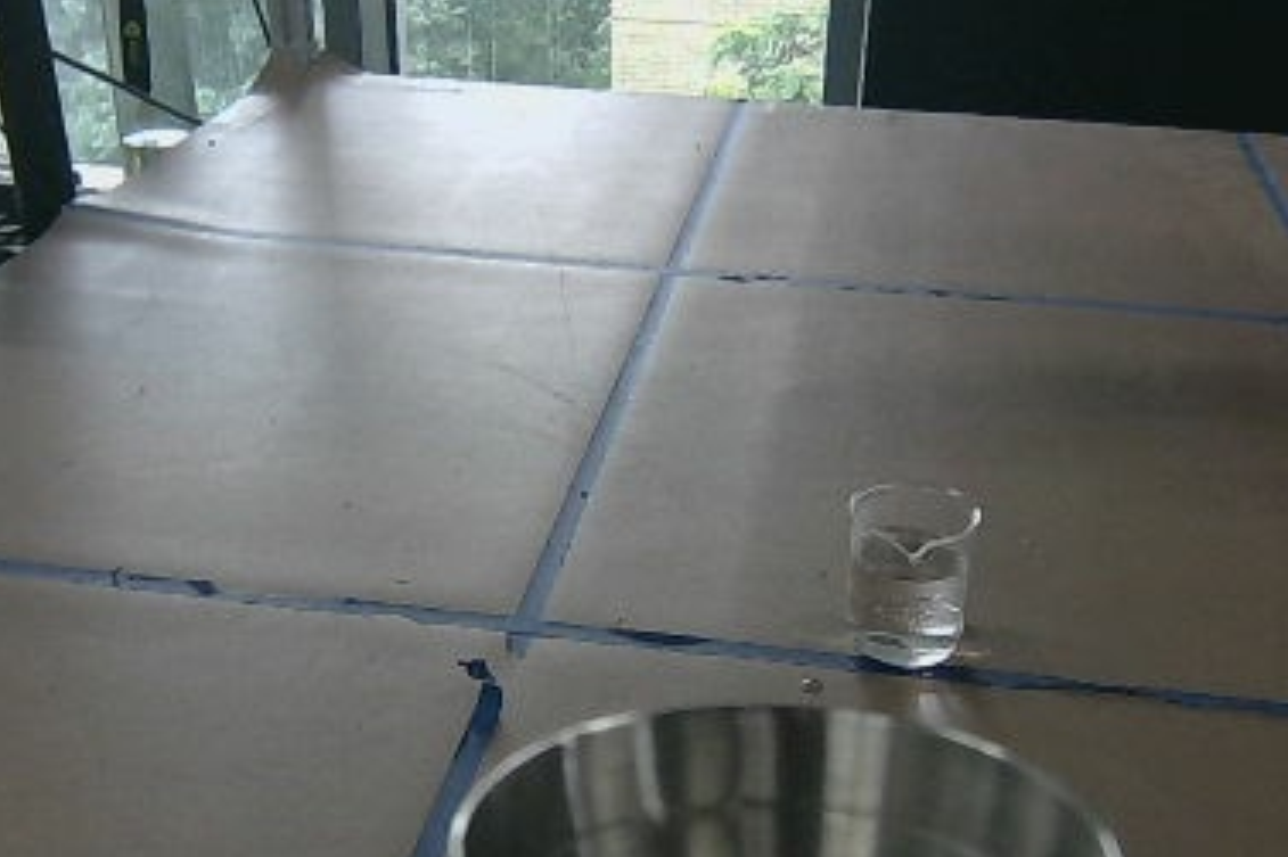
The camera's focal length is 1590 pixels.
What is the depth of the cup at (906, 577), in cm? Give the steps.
True size ≈ 4.6 cm
Edge pixels: (848, 577), (968, 577)
Size in pixels = 968 - 848 = 120 px
Distance = focal length * true size / size in pixels = 1590 * 4.6 / 120 = 60.9 cm
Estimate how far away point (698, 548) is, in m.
0.697
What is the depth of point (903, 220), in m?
1.071
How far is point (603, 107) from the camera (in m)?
1.301
